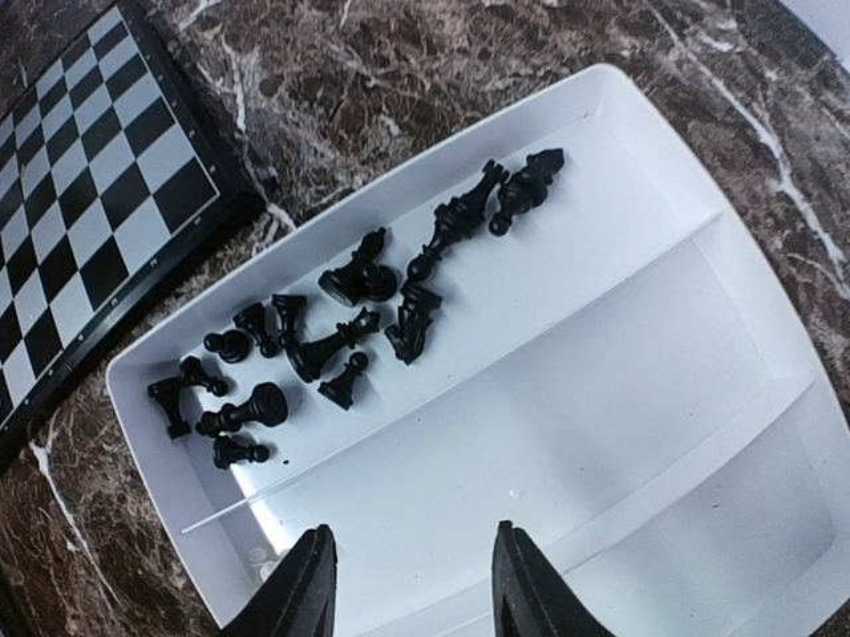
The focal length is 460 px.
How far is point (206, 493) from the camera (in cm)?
19.0
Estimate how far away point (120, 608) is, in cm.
18.9
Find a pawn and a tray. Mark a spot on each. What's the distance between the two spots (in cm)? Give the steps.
Pawn: pixel (338, 390), depth ≈ 17.8 cm
Tray: pixel (618, 392), depth ≈ 17.4 cm
Difference in the image plane ≈ 11.5 cm
Depth difference = 17.8 - 17.4 = 0.4 cm
Distance = √(difference in the image plane² + depth difference²) = √(11.5² + 0.4²) = 11.5 cm
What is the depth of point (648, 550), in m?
0.16
